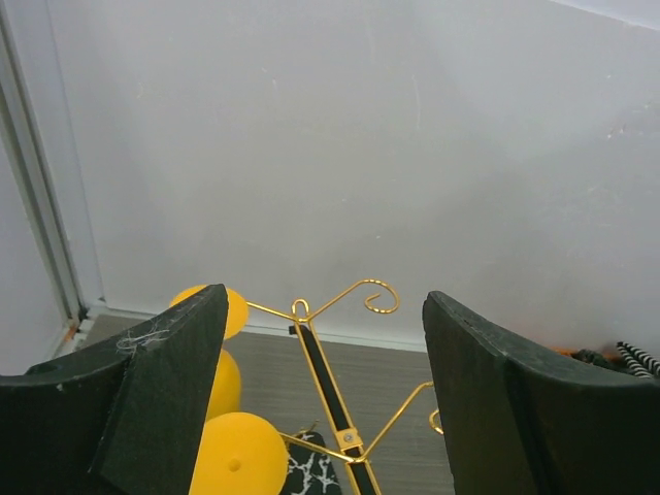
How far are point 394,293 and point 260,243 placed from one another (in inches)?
9.11

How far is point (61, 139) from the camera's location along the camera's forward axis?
521mm

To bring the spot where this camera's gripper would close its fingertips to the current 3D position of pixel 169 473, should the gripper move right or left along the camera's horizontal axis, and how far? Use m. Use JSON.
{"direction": "left", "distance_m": 0.037}

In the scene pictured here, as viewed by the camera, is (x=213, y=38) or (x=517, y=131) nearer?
(x=213, y=38)

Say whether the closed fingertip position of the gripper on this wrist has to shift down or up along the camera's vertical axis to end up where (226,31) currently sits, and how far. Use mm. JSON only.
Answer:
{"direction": "up", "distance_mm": 259}

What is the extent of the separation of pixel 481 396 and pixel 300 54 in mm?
456

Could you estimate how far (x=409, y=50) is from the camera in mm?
462

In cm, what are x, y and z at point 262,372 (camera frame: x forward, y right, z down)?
(67.3, -11.3, 20.6)

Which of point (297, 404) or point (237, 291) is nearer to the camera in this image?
point (297, 404)

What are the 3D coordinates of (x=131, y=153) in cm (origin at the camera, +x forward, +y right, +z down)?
(53.6, -26.5, -12.8)

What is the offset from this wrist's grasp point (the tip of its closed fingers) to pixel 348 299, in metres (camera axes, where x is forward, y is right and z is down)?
(0.568, 0.034, 0.073)

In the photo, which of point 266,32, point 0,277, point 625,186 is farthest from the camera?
point 625,186

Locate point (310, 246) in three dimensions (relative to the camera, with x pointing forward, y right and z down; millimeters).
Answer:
(642, -30, -3)

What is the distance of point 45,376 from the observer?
0.065 metres

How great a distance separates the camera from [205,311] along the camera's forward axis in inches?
4.89

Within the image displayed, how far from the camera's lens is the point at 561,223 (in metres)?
0.618

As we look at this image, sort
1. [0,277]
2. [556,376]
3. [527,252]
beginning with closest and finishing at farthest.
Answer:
[556,376], [0,277], [527,252]

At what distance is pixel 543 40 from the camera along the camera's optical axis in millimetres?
456

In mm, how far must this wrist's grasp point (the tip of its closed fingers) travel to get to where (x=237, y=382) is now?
343

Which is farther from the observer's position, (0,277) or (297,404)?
(297,404)

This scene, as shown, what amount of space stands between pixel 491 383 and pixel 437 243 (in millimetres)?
571

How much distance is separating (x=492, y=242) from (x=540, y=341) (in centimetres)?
30.1

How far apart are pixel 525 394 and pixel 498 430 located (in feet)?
0.053

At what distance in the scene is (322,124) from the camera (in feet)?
1.692

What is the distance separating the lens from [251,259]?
2.150 ft

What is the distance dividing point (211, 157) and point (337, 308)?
34.5 centimetres

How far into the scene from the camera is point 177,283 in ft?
2.252
